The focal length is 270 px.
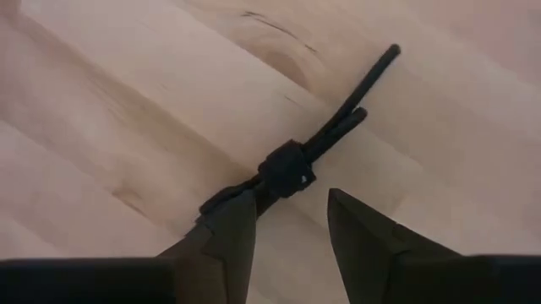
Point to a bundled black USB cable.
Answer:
(289, 167)

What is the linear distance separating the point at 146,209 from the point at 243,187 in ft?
0.181

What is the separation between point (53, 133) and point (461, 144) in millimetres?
189

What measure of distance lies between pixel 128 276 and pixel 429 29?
0.402 ft

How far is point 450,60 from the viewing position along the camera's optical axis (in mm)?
104

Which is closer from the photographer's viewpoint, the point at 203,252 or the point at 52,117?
the point at 203,252

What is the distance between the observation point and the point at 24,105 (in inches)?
5.43

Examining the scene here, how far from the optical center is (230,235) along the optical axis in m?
0.068

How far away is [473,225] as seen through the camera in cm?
11.4

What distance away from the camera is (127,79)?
127 millimetres

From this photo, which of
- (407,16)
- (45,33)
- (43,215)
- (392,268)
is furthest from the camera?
(43,215)

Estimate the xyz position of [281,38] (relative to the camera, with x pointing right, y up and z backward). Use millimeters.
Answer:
(6, 48, -113)

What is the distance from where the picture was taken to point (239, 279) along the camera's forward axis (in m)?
0.069

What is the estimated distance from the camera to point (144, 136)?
0.131 metres

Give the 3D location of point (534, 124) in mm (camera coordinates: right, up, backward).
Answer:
(102, 11, -104)

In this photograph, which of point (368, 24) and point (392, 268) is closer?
point (392, 268)

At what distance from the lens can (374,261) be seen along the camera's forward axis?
0.070 metres

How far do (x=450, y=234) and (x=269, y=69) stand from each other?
0.104 m
